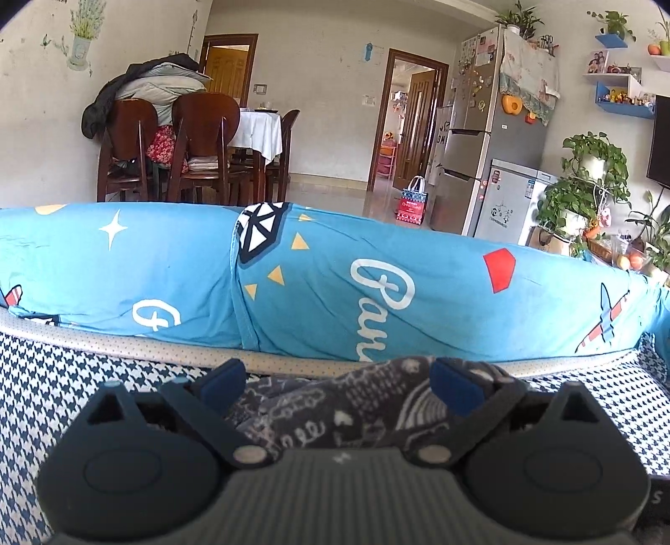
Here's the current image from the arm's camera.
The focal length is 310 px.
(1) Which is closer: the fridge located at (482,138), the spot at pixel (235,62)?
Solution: The fridge located at (482,138).
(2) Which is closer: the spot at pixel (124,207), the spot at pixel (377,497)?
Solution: The spot at pixel (377,497).
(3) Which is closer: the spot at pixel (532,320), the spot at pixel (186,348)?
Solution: The spot at pixel (186,348).
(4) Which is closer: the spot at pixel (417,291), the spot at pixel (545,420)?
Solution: The spot at pixel (545,420).
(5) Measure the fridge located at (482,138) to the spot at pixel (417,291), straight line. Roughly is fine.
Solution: 81 inches.
